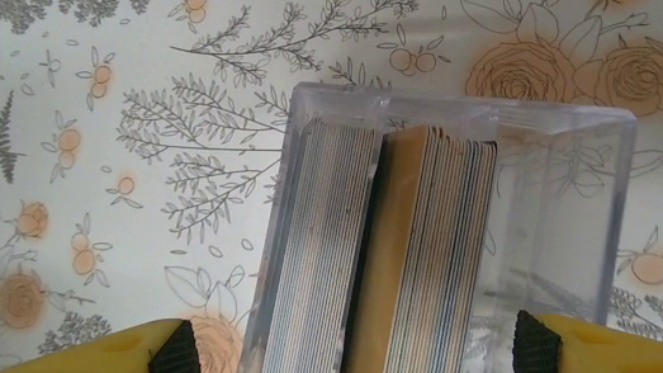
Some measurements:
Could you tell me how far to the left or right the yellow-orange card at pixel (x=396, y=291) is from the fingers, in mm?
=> 11 mm to the right.
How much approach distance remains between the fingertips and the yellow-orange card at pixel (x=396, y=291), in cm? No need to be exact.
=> 3 cm.
